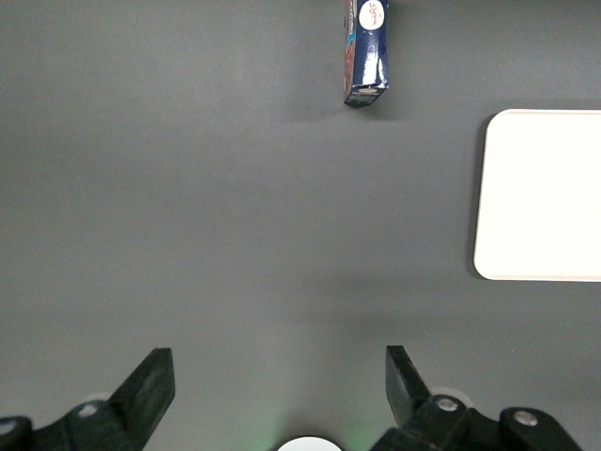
Guess how far the tray is from the lens. (Unit: cm) Number only. Answer: 55.8
